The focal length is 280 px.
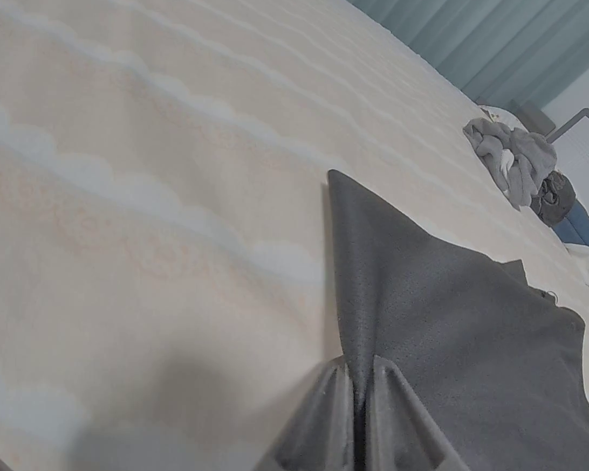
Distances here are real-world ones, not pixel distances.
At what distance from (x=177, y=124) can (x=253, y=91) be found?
71 mm

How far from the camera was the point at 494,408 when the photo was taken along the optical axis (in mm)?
113

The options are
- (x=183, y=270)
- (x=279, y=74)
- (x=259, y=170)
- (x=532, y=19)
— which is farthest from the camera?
(x=532, y=19)

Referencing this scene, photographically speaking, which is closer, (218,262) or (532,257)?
(218,262)

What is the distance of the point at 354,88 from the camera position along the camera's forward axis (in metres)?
0.29

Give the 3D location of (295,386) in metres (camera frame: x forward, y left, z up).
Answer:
(0.096, 0.001, -0.054)

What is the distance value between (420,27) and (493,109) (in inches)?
23.01

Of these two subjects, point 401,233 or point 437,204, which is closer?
point 401,233

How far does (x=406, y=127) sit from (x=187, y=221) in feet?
0.92

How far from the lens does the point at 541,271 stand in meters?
0.29

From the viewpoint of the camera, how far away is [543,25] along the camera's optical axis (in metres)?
0.88

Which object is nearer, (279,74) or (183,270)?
(183,270)

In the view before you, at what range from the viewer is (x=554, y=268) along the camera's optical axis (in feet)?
1.14

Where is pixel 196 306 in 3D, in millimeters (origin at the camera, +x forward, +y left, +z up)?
(97, 35, -24)

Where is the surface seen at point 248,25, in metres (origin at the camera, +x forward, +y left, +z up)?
(0.245, 0.056, 0.210)

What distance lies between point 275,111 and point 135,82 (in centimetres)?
9.0

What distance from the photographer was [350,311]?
11.0 centimetres

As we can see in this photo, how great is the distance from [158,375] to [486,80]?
1.88 meters

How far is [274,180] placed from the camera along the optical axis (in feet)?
0.49

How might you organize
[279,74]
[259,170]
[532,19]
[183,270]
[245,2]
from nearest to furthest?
1. [183,270]
2. [259,170]
3. [279,74]
4. [245,2]
5. [532,19]

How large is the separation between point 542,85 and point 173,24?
6.553ft

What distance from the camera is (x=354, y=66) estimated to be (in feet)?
1.10

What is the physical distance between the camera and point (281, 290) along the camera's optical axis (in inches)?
4.54
